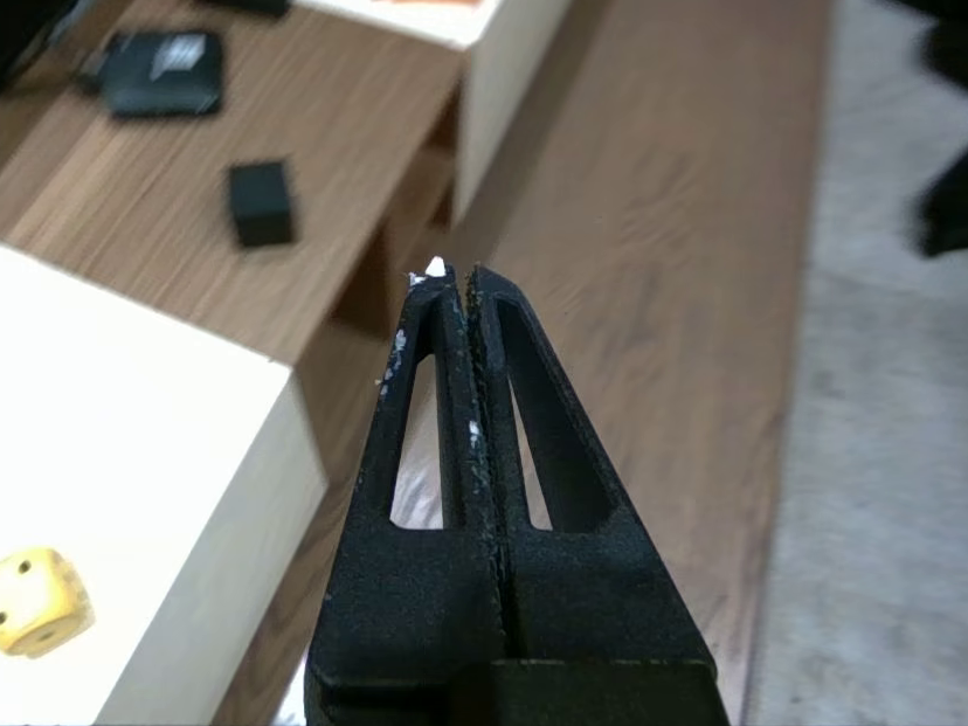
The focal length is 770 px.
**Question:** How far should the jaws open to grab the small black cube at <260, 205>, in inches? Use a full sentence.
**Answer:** The width of the small black cube at <260, 205> is 1.8 inches.

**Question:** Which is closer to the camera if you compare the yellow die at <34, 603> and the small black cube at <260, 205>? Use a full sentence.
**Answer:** Of the small black cube at <260, 205> and the yellow die at <34, 603>, the one nearer the lens is the yellow die.

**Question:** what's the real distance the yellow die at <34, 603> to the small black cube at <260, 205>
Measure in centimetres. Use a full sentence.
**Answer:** The Euclidean distance from the yellow die at <34, 603> to the small black cube at <260, 205> measures 28.9 centimetres.

